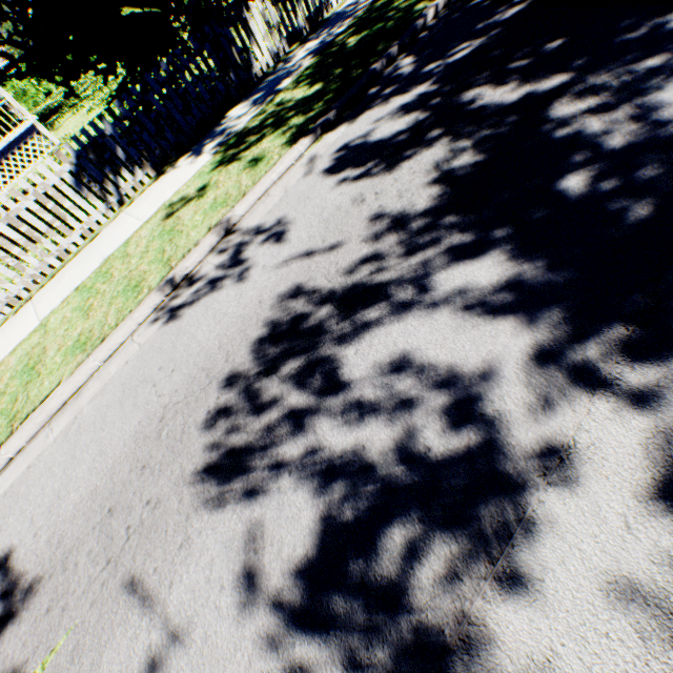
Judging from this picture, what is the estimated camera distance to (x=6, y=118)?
15719mm

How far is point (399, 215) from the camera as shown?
3.43 meters

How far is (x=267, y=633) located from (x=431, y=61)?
21.9 feet

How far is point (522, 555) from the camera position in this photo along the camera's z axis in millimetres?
1710

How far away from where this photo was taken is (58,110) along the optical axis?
66.1 feet

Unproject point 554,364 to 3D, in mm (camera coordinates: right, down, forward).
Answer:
(1372, 175, 2115)

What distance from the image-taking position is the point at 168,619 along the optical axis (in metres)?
2.25

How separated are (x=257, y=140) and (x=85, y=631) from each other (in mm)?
6303

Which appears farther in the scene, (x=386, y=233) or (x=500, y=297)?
(x=386, y=233)

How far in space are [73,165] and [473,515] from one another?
309 inches

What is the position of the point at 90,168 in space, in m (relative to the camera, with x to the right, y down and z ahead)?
(-4.45, -3.04, 6.10)

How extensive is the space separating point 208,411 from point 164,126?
6.37 metres

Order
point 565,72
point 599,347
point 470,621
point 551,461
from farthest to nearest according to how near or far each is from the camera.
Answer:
point 565,72 > point 599,347 > point 551,461 > point 470,621

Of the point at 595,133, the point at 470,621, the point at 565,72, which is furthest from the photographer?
the point at 565,72

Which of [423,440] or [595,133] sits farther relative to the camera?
[595,133]

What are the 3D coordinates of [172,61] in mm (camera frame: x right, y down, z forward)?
(-3058, -5143, 6293)

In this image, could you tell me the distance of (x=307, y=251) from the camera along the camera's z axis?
12.2 ft

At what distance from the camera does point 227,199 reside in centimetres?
492

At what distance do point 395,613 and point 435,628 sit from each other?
21 cm

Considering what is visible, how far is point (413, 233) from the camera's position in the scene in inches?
126

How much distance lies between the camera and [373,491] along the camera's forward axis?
7.06 feet

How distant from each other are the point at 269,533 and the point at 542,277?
2.64 meters
